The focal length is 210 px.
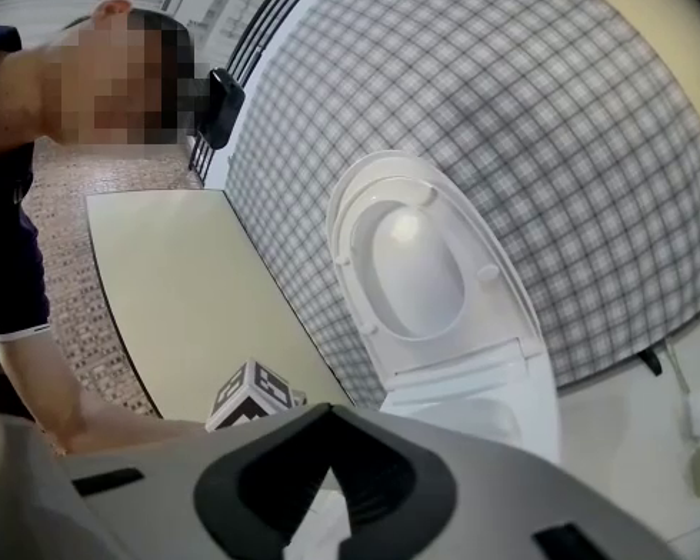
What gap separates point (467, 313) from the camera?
0.39 metres

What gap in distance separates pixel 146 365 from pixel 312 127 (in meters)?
1.13

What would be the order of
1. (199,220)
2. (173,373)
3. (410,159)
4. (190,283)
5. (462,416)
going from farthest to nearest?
(199,220), (190,283), (173,373), (410,159), (462,416)

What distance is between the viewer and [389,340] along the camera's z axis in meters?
0.50

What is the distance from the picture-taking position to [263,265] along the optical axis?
124.8cm

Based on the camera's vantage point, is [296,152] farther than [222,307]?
No

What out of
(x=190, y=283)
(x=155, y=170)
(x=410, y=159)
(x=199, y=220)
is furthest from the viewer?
(x=155, y=170)

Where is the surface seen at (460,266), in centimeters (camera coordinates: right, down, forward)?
(20.3, -2.7, 38.0)

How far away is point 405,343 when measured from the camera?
47.7 centimetres

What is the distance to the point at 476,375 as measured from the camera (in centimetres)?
36.8

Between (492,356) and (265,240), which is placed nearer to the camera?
(492,356)

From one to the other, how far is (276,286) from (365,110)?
3.246 ft

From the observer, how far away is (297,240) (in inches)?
39.41

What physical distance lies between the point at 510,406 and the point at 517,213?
48.1 cm

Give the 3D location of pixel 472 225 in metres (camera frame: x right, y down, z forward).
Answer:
(0.218, -0.100, 0.362)

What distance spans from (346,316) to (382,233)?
0.53 m

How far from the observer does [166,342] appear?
0.68m

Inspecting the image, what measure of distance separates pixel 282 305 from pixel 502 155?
1.19 m

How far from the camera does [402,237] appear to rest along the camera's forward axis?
0.51 m

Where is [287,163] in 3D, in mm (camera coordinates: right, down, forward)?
(-264, -521, 881)

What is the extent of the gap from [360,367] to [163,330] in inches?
36.91

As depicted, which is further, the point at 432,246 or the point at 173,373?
the point at 173,373

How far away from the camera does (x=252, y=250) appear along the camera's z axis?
4.063ft
